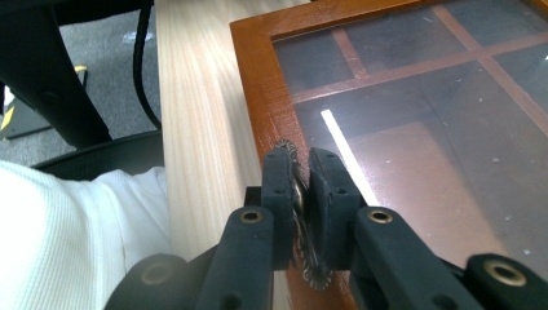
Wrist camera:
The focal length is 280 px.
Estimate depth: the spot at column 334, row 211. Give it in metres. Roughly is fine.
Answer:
Maybe 0.08 metres.
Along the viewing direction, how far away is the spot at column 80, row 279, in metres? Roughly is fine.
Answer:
It's roughly 0.20 metres from the lens.
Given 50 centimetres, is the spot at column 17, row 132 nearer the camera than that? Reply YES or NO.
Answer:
NO
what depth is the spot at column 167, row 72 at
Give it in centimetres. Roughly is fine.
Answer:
25 centimetres.
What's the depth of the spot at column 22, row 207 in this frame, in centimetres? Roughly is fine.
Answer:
Close to 21 centimetres.
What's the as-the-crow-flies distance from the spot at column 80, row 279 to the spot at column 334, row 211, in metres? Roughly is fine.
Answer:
Straight line: 0.22 metres.
